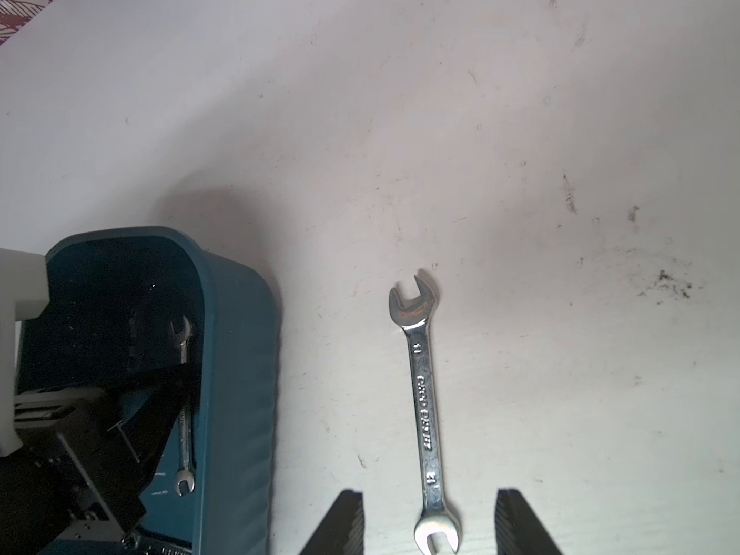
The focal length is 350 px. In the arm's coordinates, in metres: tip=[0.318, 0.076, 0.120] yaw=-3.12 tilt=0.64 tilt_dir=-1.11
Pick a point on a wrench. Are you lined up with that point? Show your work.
Wrench: pixel (411, 313)
Spot straight below the gripper: (485, 425)
Gap right in the picture ≈ -0.043 m
Gap up in the picture ≈ 0.059 m
Picture right, in the arm's axes = (cos(yaw), sin(yaw)) = (cos(-3.12), sin(-3.12)) = (-1.000, -0.022)
Picture up, in the arm's axes = (-sin(yaw), cos(yaw)) = (0.022, -1.000)
Move = gap right × picture right + gap up × picture up = -0.043 × (-1.000, -0.022) + 0.059 × (0.022, -1.000) = (0.044, -0.058) m
New position = tip + move = (0.318, 0.076) + (0.044, -0.058) = (0.362, 0.018) m
Distance to move = √(0.044² + (-0.058)²) = 0.073 m
Lined up (within 0.02 m)? 0.073 ≥ 0.02, so no
